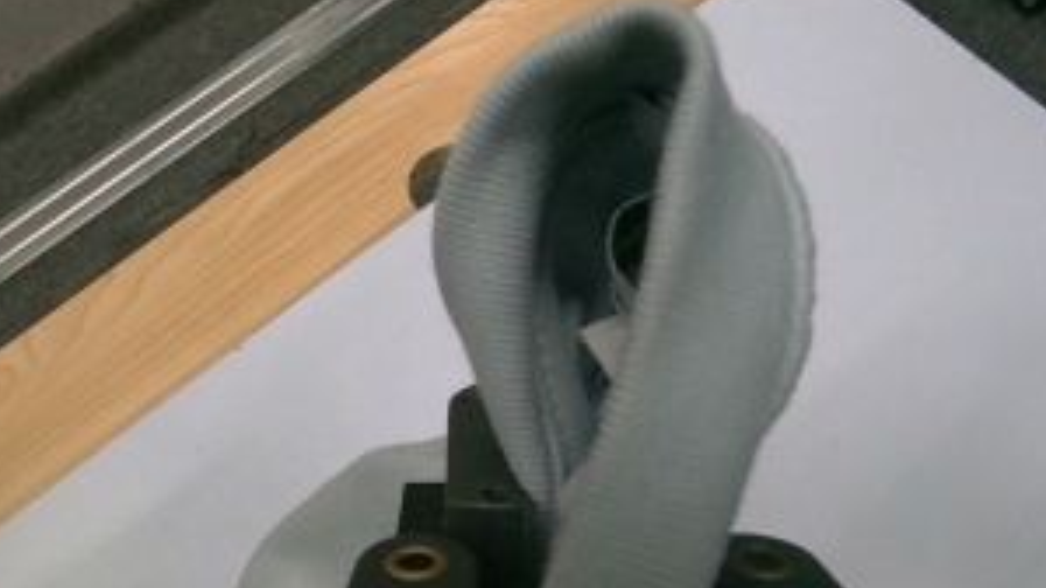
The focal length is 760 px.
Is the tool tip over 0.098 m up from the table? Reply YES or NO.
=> YES
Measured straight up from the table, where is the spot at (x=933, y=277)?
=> ~0.00 m
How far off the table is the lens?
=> ~0.35 m
